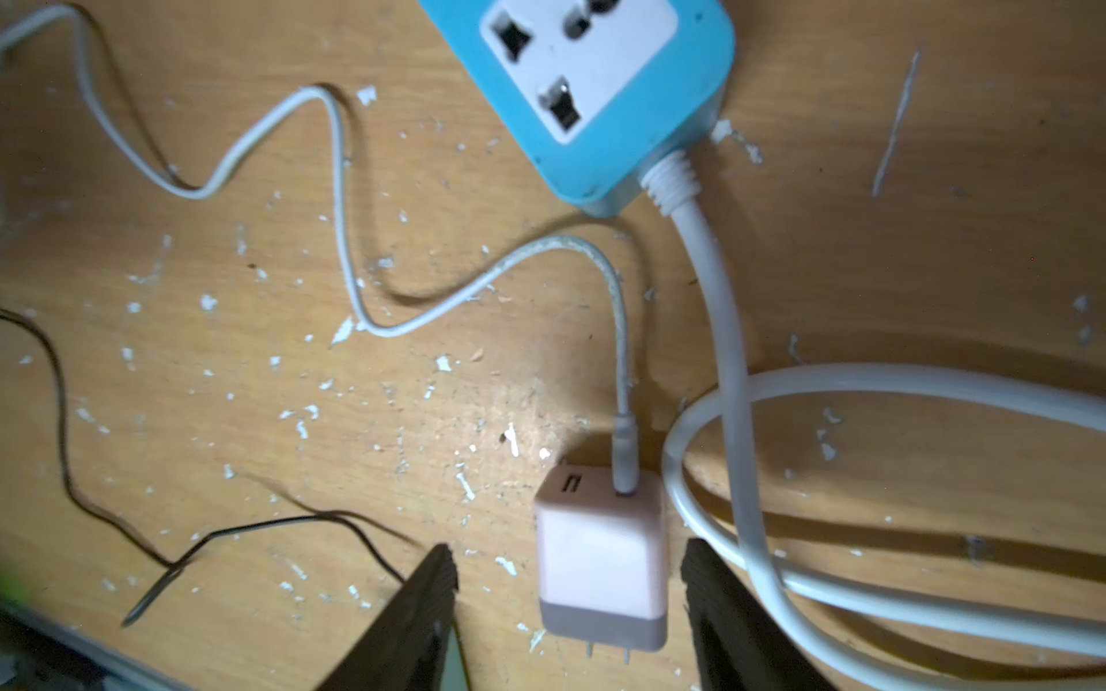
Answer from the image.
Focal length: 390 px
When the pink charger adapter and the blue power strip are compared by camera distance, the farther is the pink charger adapter.
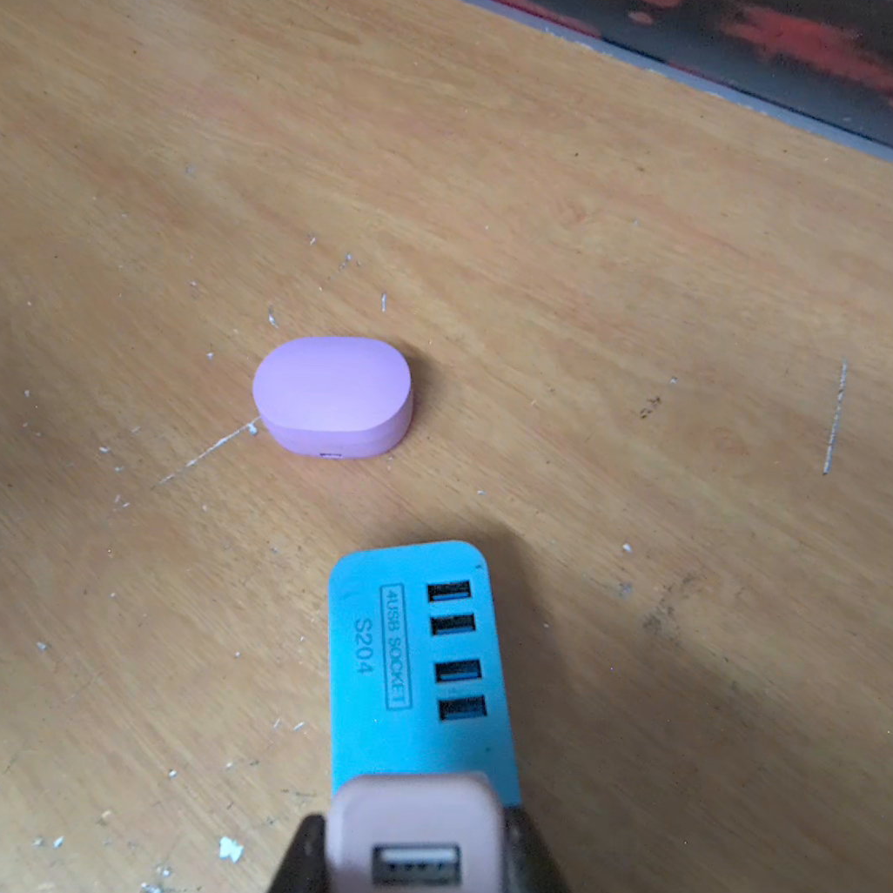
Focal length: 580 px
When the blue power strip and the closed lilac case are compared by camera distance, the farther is the closed lilac case.
